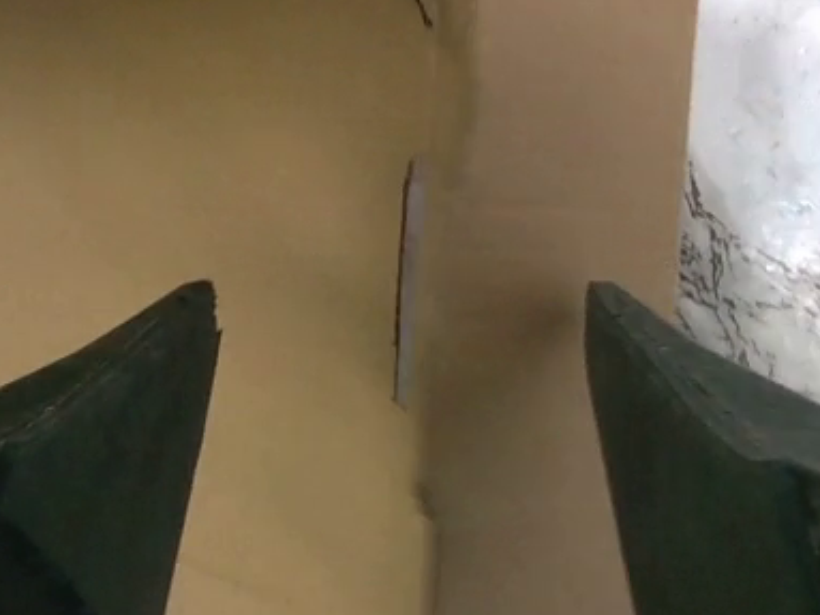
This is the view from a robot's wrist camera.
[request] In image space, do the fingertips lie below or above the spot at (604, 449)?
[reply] Above.
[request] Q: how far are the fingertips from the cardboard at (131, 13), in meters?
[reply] Approximately 0.155 m.
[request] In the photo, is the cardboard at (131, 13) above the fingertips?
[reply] Yes.
